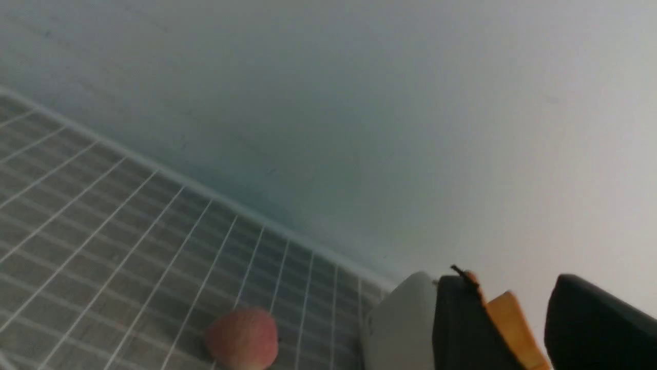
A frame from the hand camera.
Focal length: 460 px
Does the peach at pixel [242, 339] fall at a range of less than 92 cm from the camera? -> Yes
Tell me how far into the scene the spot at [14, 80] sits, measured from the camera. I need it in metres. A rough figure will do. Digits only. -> 0.69
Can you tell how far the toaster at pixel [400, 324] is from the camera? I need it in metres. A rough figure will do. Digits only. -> 0.56
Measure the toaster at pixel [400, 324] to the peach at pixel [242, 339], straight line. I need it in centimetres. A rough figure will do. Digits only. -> 19
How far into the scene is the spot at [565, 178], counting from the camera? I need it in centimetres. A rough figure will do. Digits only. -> 67
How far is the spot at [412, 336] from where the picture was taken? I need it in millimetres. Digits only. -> 530
